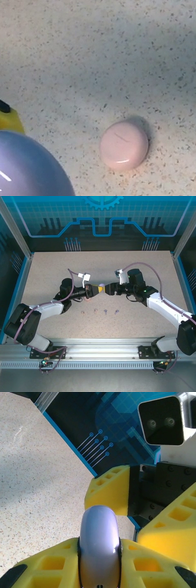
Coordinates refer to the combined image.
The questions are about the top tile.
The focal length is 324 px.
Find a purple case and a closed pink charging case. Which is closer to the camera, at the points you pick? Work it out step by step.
Purple case: at (22, 195), depth ~ 9.4 cm
Closed pink charging case: at (125, 142), depth ~ 30.5 cm
Compare the depths: 9.4 < 30.5
Answer: purple case
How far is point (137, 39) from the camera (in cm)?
37.2
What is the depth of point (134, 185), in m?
0.304
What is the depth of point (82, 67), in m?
0.408
